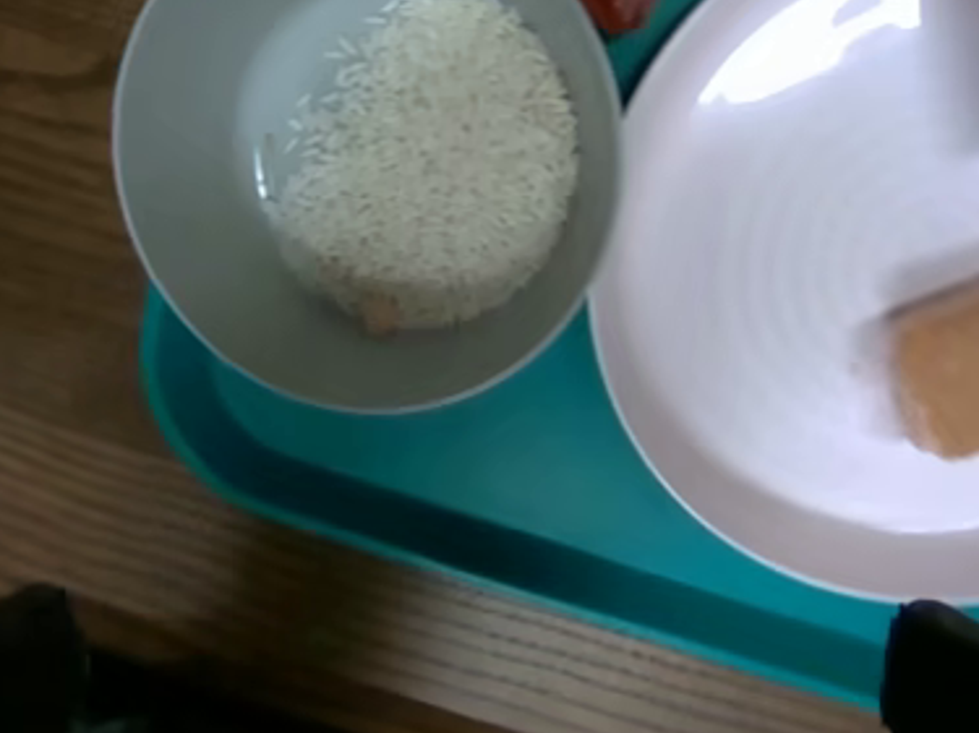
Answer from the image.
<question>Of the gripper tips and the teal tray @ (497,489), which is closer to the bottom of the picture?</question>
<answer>the gripper tips</answer>
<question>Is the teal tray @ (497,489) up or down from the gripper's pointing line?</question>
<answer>down</answer>
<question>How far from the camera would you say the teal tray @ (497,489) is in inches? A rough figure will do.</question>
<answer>10 in</answer>
